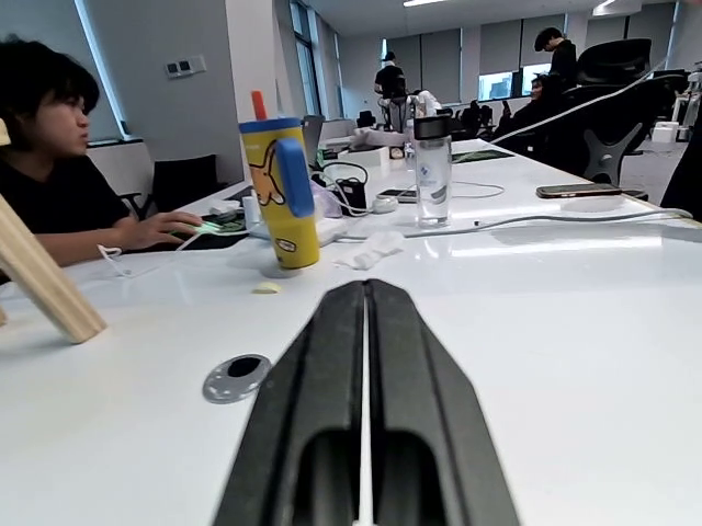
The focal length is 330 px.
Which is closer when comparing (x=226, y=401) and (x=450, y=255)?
(x=226, y=401)

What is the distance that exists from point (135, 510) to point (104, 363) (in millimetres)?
193

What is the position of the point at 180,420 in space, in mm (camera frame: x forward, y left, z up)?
(251, 131, -106)

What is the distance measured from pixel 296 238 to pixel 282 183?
3.43 inches

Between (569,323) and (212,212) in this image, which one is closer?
(569,323)

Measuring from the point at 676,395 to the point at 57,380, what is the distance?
1.651ft

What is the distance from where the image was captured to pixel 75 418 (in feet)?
0.868

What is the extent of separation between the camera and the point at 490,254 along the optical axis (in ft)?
1.535

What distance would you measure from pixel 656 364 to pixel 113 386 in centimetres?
44.2

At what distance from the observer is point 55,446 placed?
0.783 feet

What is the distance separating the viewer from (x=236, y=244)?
660 millimetres

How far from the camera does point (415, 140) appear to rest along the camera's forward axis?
568 mm

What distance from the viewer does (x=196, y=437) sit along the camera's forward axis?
0.765ft

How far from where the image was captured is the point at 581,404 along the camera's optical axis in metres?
0.223

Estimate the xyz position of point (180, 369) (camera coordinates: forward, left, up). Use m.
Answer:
(0.307, 0.161, -0.084)

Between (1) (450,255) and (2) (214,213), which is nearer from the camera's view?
(1) (450,255)

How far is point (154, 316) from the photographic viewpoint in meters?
0.415

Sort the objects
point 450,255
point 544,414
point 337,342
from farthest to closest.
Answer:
point 450,255 → point 544,414 → point 337,342

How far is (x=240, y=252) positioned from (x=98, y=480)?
43.5 cm

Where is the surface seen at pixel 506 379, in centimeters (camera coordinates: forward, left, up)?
(25.1, -11.4, -7.6)

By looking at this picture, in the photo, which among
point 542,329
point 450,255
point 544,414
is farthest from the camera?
point 450,255

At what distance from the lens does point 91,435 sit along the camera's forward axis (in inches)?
9.67

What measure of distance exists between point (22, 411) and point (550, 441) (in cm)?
40.7
